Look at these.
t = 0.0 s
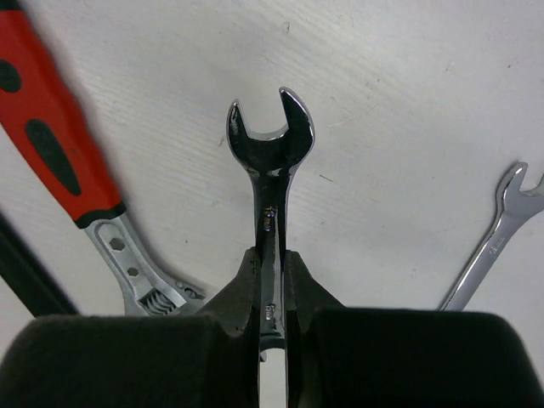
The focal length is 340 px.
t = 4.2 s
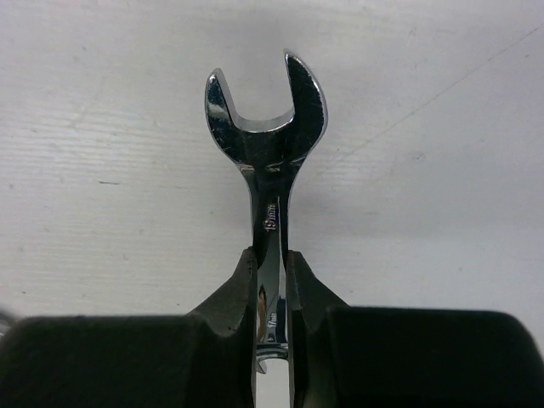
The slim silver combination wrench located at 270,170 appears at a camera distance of 11.4 centimeters.
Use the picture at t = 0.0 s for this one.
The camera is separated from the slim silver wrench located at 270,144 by 11.0 centimeters.
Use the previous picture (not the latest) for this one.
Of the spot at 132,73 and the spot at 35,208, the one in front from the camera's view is the spot at 132,73.
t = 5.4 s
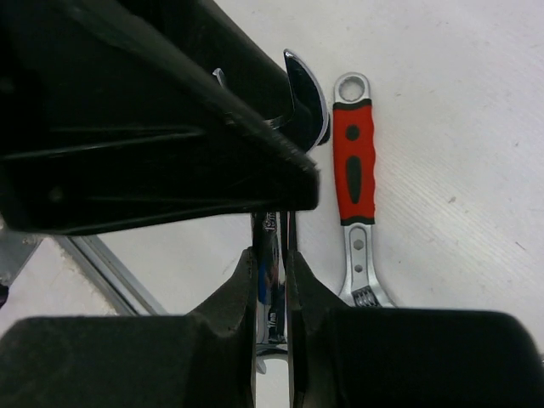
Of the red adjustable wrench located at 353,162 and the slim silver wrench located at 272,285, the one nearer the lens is the slim silver wrench.
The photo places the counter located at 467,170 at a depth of 27.3 centimeters.
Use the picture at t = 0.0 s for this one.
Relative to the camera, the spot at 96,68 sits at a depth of 16.0 centimeters.
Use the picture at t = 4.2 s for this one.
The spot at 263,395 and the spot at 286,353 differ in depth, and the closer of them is the spot at 286,353.
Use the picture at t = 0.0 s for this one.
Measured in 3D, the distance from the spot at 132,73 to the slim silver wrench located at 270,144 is 9.7 centimeters.
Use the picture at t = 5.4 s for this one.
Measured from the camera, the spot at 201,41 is 12.3 centimeters away.
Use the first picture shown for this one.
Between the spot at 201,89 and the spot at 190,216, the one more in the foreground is the spot at 201,89.
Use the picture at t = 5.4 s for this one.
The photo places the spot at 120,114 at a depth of 8.5 centimeters.
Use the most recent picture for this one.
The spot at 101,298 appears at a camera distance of 36.0 centimeters.
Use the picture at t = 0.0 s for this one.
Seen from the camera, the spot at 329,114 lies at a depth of 18.0 centimeters.
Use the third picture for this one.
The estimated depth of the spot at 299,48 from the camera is 30.9 centimeters.
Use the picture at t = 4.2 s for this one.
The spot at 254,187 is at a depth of 11.9 centimeters.
